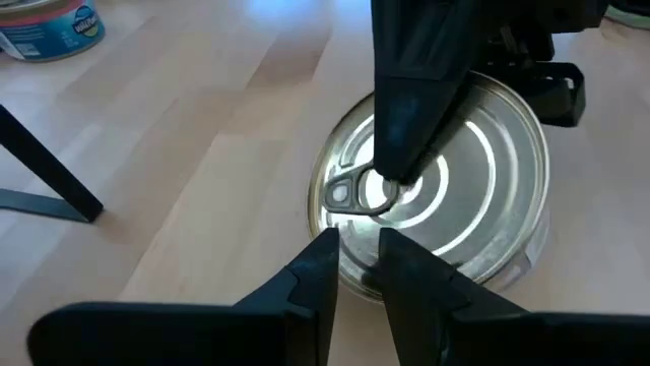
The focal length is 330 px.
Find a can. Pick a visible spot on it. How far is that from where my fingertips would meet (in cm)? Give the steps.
Where the fingertips would meet: at (358, 244), depth ≈ 11.0 cm
Can: at (470, 209), depth ≈ 11.4 cm
Ahead = object depth - fingertip depth = 11.4 - 11.0 = 0.4 cm
Right of the fingertips ≈ 4.0 cm
Down from the fingertips ≈ -1.1 cm
Total distance = √(ahead² + right² + down²) = √(0.4² + 4.0² + (-1.1)²) = 4.2 cm
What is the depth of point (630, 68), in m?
0.243
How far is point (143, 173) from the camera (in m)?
0.194
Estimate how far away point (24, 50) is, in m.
0.262
